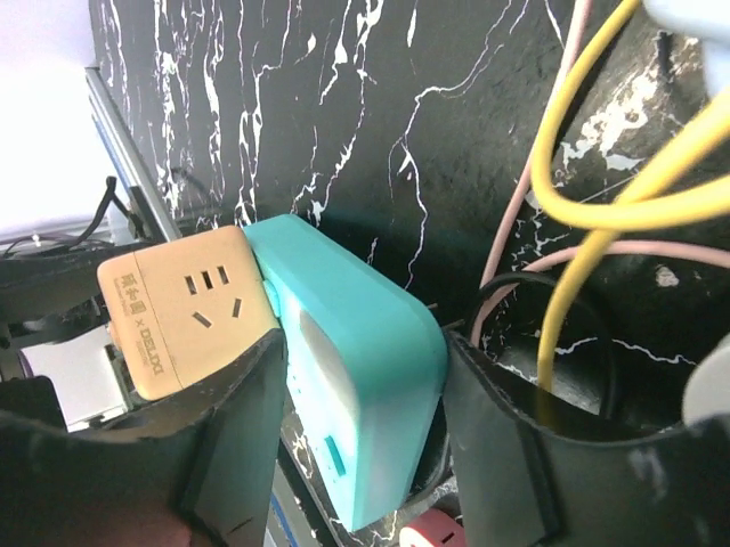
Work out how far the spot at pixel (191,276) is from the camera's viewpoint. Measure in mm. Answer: 172 mm
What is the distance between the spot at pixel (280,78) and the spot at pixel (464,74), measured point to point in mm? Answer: 111 mm
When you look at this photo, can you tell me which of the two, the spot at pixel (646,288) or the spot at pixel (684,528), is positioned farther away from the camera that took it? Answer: the spot at pixel (646,288)
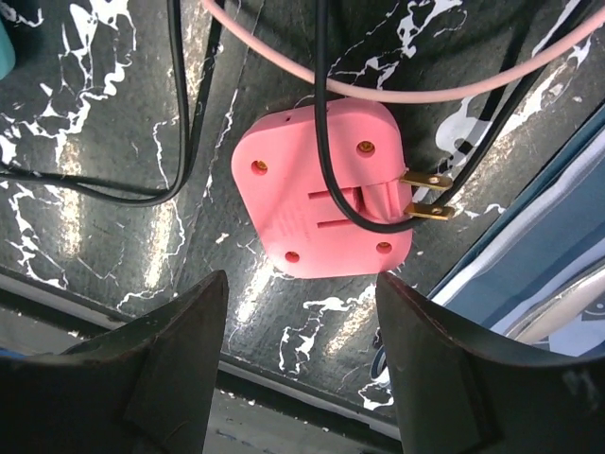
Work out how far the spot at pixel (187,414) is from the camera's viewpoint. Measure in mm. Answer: 98 mm
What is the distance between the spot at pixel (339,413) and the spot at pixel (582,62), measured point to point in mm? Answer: 245 mm
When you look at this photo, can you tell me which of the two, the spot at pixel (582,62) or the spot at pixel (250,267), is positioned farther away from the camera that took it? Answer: the spot at pixel (250,267)
